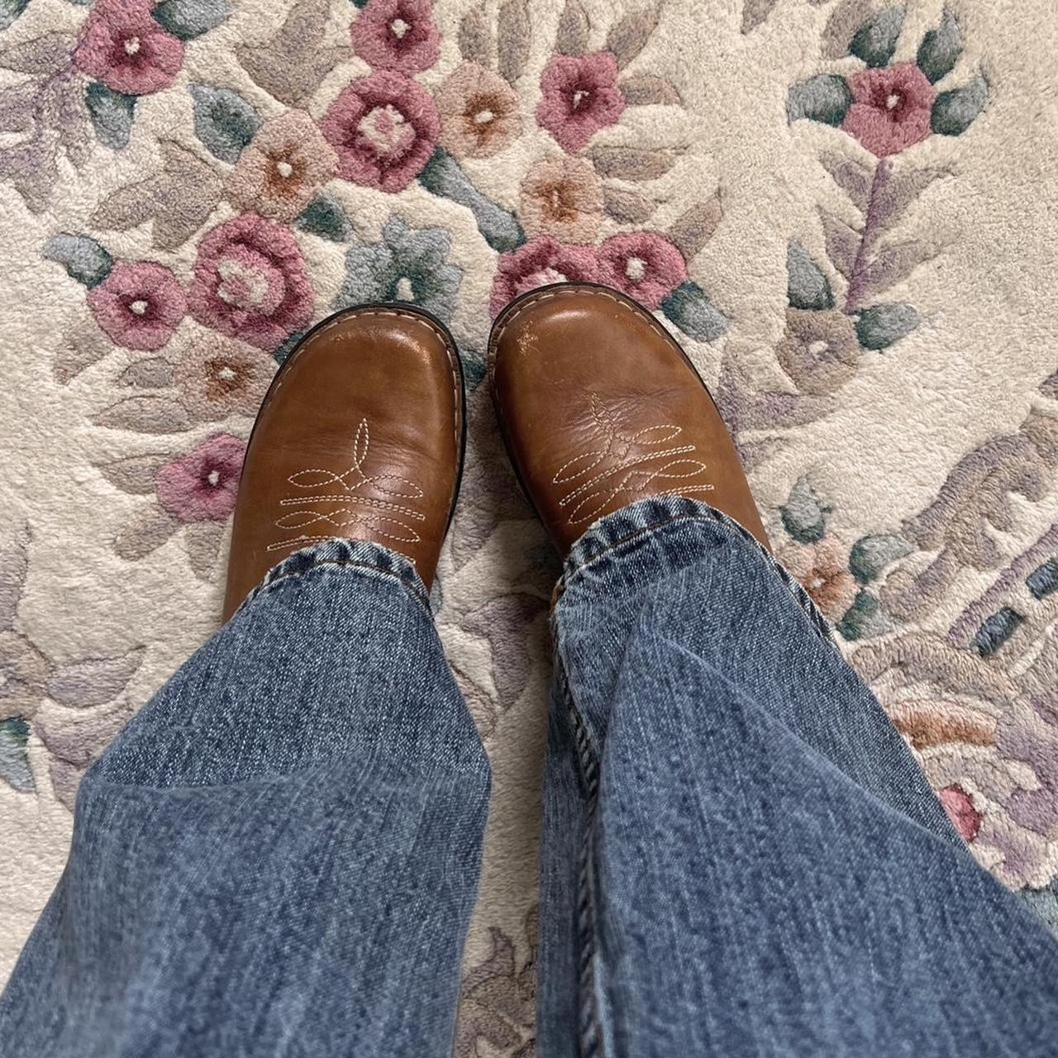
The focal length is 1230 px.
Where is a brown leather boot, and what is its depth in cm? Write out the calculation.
Position in the image: (354, 445)
Edge pixels: (226, 618), (436, 321)
Apparent size = √((436 - 226)² + (618 - 321)²) = 364 px
Physical size ≈ 17.5 cm
Depth = focal length × physical size / apparent size = 1230 × 17.5 / 364 = 59.1 cm
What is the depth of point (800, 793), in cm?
46.3
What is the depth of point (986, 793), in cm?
64.0
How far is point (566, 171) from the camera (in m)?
0.60
